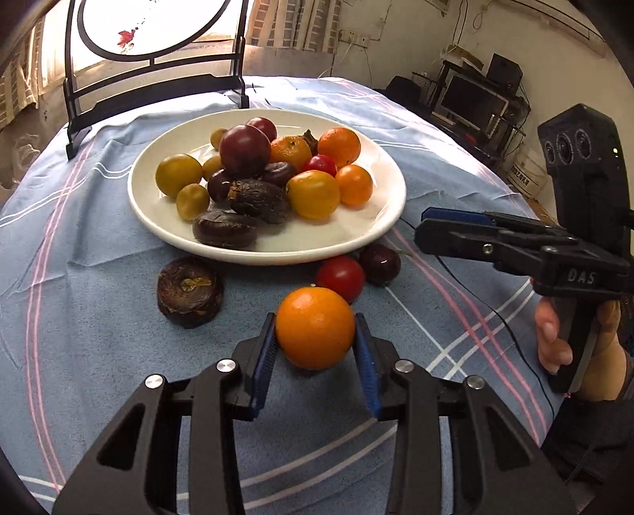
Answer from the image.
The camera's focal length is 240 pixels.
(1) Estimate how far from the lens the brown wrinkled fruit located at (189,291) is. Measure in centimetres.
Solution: Estimated at 12.2 centimetres.
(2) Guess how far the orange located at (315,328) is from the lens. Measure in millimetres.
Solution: Approximately 98 millimetres.
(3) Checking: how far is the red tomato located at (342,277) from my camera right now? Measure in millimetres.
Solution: The camera is 138 millimetres from the red tomato located at (342,277).
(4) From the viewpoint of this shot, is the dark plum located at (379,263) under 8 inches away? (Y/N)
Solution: Y
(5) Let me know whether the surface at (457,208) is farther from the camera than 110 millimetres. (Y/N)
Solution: Y
